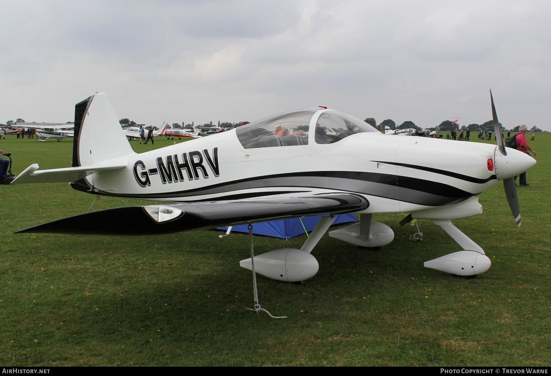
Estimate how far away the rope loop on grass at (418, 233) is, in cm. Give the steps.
Opposite edges: (416, 220), (414, 241)
Actual span ≈ 36.0 cm
Apparent span = sqrt((416 - 414)^2 + (241 - 220)^2) = 21 px
Focal length ≈ 420 px
Distance from the camera = focal length * actual span / apparent span = 420 * 36.0 / 21 = 720.0 cm
